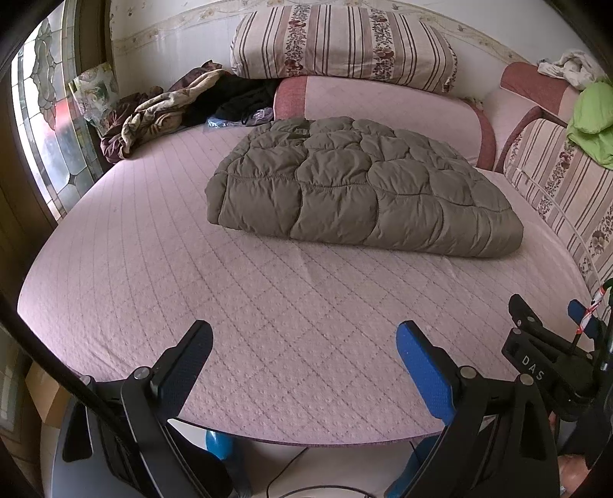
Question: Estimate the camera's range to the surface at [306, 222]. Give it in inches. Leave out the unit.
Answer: 11.3

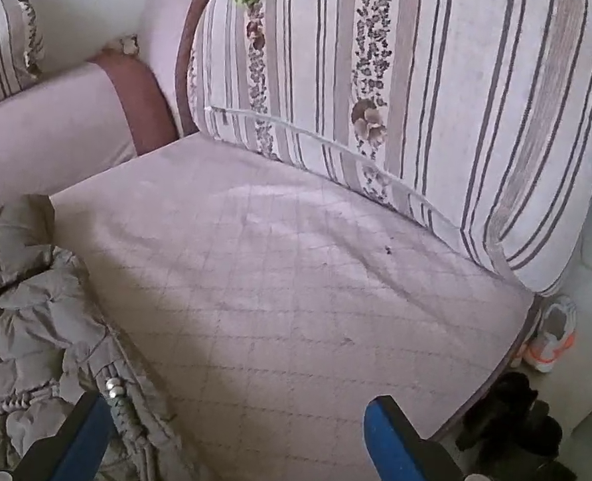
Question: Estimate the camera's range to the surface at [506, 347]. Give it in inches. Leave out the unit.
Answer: 13.4

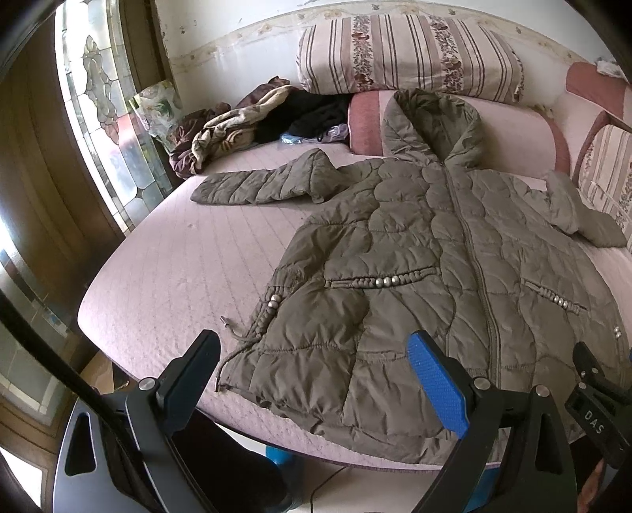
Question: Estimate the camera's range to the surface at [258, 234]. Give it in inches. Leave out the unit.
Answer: 16.4

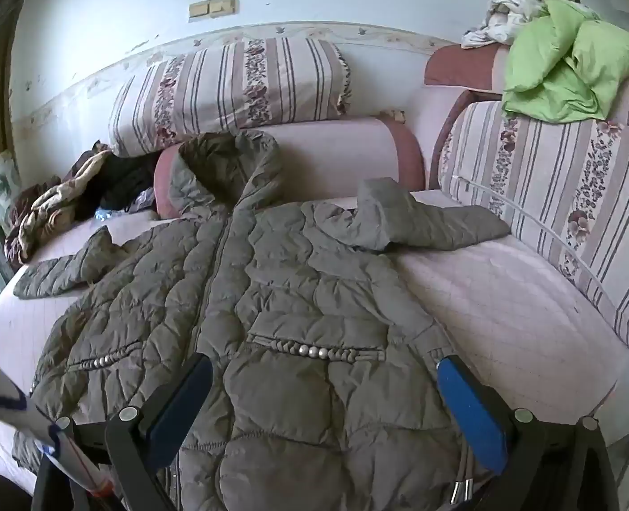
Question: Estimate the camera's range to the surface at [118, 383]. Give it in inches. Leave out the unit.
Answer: 8.0

